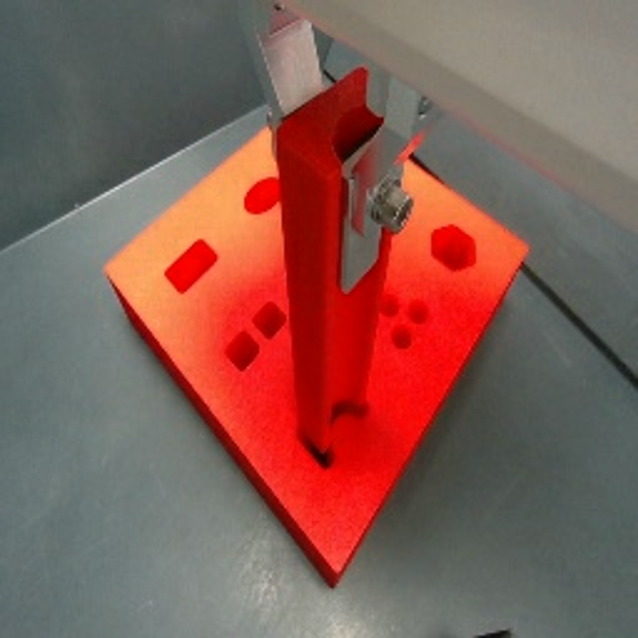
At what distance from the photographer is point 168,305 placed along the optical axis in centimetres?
27.2

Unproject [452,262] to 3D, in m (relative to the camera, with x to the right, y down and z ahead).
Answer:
(0.117, -0.035, 0.322)

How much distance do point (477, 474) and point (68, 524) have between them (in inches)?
10.95

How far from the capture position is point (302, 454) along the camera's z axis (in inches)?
8.89

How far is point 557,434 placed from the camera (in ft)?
0.927

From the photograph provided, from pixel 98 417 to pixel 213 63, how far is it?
28.7 cm

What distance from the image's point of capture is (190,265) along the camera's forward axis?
30.3cm

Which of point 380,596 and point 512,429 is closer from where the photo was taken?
point 380,596

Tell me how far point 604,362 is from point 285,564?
275 mm

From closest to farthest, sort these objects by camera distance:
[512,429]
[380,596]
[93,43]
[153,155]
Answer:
[380,596], [512,429], [93,43], [153,155]

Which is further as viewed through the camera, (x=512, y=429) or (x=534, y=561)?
(x=512, y=429)

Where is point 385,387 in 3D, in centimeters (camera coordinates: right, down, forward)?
(4.6, 3.2, 24.5)

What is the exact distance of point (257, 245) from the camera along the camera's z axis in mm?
296

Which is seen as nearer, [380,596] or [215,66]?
[380,596]

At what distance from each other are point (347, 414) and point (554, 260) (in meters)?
0.223

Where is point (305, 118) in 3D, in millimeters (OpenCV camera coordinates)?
(-2, -50, 128)

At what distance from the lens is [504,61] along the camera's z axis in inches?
2.38

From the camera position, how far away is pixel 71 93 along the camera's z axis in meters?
0.344

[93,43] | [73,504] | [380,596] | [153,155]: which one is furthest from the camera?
[153,155]

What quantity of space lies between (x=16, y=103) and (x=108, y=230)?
101 mm

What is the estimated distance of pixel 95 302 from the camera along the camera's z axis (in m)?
0.333

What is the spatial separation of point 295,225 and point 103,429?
22.3 centimetres

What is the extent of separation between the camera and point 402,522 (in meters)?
0.257
